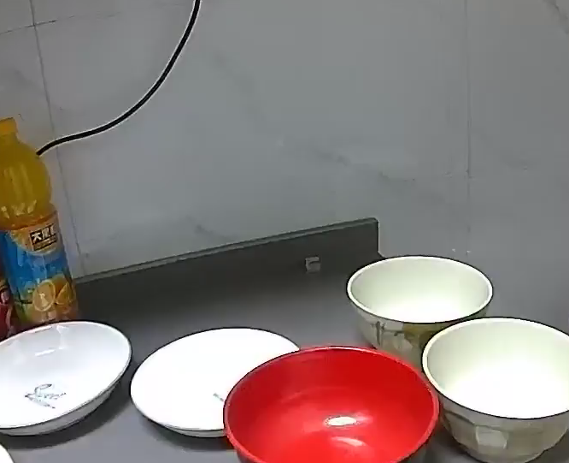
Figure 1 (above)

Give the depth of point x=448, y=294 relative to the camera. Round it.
27 inches.
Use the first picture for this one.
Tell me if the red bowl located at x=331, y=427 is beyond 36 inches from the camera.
No.
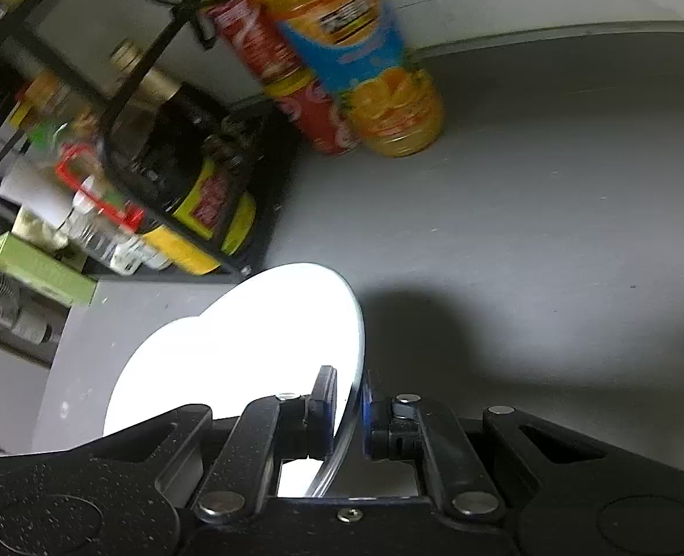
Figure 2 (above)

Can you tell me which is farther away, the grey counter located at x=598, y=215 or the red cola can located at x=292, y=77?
The red cola can.
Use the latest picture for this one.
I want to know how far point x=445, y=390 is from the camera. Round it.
10 inches.
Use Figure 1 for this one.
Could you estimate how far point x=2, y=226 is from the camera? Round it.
27 inches.
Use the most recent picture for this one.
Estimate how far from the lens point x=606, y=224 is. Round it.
10 inches.
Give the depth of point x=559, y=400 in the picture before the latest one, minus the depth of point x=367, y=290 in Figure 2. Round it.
7 inches.
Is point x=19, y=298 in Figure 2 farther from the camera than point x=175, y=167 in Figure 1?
Yes.
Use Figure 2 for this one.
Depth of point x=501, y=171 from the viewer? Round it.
12 inches.
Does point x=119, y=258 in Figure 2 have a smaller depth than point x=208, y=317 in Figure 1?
Yes.
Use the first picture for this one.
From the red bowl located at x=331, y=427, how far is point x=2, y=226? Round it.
17 inches.
